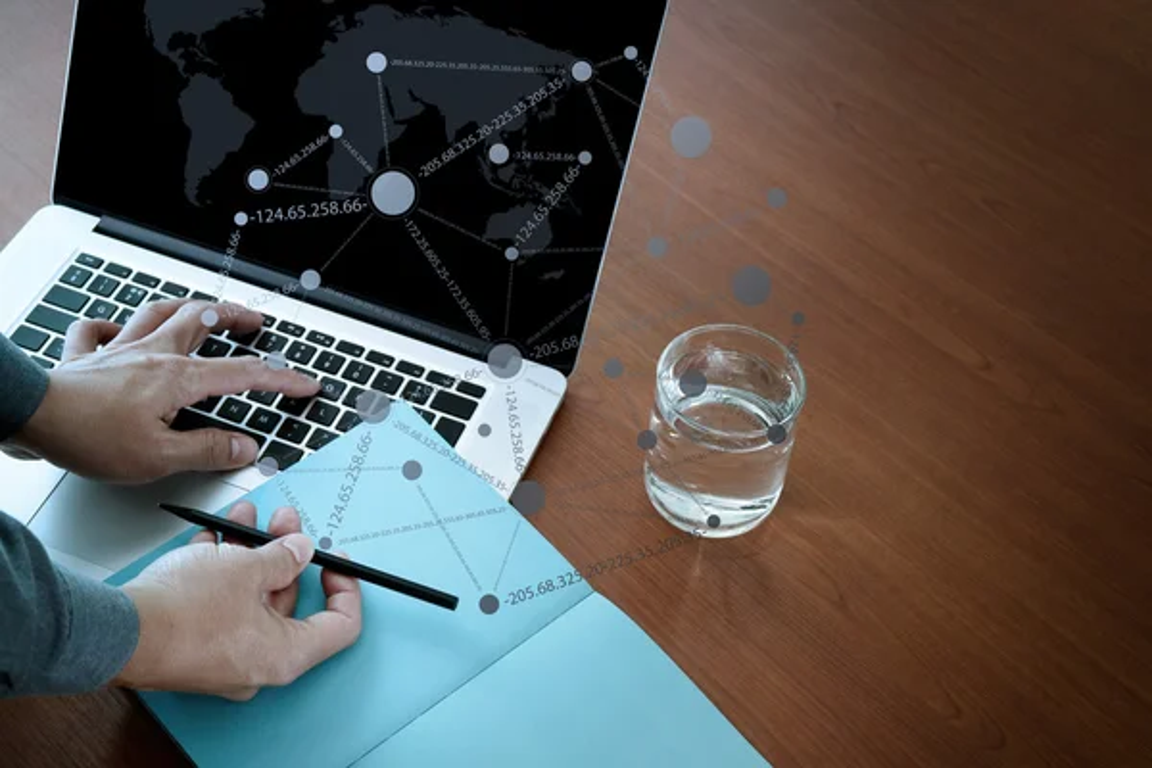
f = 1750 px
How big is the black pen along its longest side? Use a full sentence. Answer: Along its longest axis, the black pen measures 5.6 in.
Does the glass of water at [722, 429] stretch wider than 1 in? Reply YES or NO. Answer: YES
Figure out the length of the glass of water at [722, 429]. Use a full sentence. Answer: The longest side of the glass of water at [722, 429] is approximately 4.0 in.
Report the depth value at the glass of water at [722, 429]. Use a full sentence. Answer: The range from the camera to the glass of water at [722, 429] is 34.3 in.
